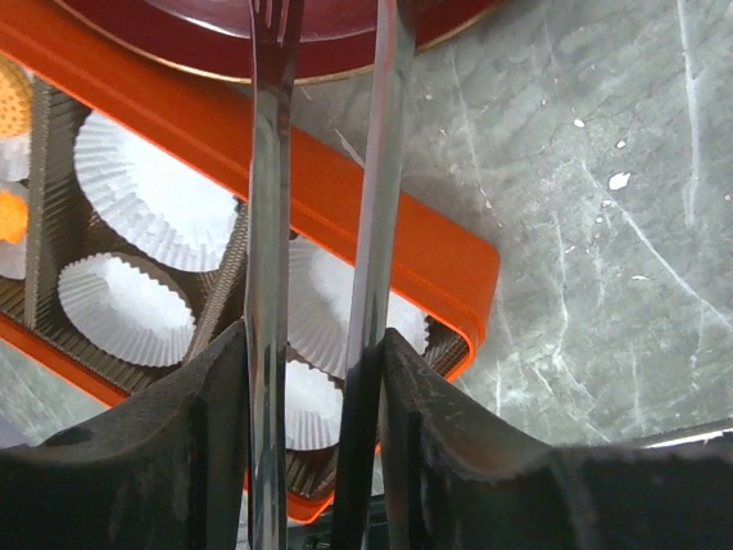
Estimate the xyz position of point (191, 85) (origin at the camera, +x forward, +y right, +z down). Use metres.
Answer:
(0.234, -0.075, -0.082)

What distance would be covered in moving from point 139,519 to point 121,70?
209 mm

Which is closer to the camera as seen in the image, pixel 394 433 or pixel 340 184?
pixel 394 433

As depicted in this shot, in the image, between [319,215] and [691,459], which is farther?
[319,215]

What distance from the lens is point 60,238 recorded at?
298 mm

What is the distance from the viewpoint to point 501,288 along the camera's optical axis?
26.6 centimetres

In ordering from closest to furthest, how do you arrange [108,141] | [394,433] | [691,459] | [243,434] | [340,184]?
[691,459] < [394,433] < [243,434] < [340,184] < [108,141]

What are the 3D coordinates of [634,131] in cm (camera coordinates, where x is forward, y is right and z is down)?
(20.8, 9.9, -5.3)

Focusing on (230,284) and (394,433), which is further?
(230,284)

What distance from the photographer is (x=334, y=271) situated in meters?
0.28

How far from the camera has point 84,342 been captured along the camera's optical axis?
34.3cm

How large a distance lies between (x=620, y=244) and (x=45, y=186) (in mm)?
264

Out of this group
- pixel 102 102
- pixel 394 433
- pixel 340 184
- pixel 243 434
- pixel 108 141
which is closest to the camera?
pixel 394 433

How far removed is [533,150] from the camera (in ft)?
0.73

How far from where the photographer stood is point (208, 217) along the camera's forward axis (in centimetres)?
28.6

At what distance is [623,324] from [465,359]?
0.278 ft

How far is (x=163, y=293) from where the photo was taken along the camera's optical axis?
0.31 meters

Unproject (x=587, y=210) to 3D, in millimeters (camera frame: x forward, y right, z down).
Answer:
(231, 90, -27)

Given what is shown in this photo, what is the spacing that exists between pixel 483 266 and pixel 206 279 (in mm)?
152

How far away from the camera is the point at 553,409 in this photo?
299 mm

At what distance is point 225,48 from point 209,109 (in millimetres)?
26

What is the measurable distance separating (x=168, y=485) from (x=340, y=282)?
217mm

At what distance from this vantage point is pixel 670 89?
0.645 ft
